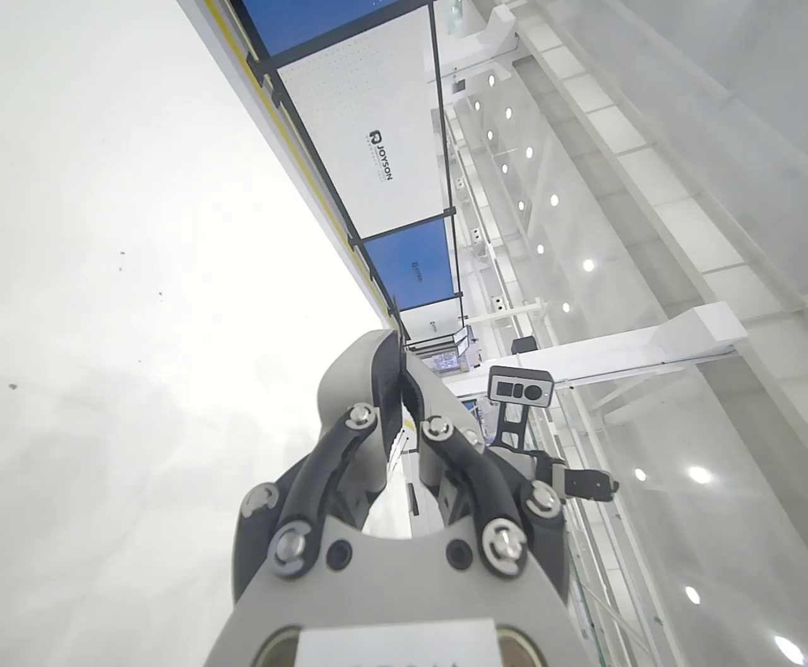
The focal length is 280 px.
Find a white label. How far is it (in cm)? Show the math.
Location: (447, 642)
Endpoints: (298, 642), (497, 642)
Size in pixels = 497 - 298 = 199 px
True size: about 3.3 cm
Depth = focal length * true size / size in pixels = 280 * 3.3 / 199 = 4.6 cm
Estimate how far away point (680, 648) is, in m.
3.444
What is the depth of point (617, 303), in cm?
408.3
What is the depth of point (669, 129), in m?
3.252
